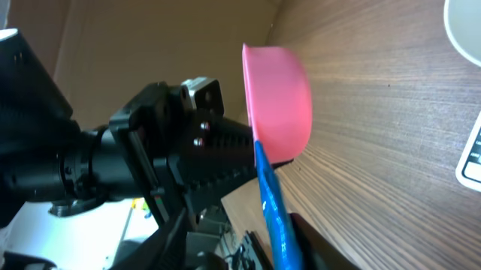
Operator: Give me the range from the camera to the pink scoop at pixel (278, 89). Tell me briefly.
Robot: Estimated at 5 inches.
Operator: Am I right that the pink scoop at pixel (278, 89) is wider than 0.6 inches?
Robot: yes
